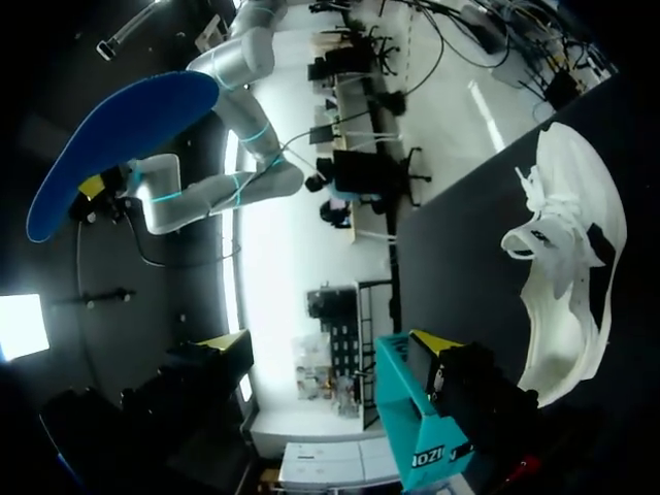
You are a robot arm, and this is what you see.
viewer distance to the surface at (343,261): 316.9 centimetres
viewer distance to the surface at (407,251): 77.3 centimetres
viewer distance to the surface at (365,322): 311.5 centimetres
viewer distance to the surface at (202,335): 288.6 centimetres
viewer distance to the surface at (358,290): 268.0 centimetres
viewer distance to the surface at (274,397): 314.7 centimetres
